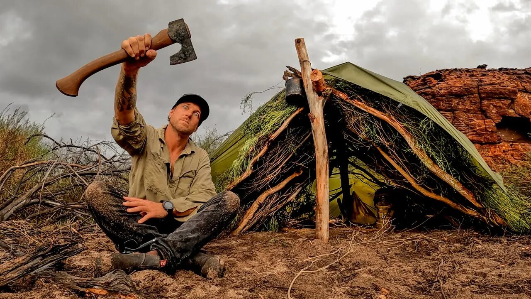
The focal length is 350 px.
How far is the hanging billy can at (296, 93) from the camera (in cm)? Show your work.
Edges: (295, 77), (295, 105)
True size ≈ 28.0 cm
Size in pixels = 105 − 77 = 28 px
Depth = focal length × true size ÷ size in pixels = 350 × 28.0 ÷ 28 = 350.0 cm
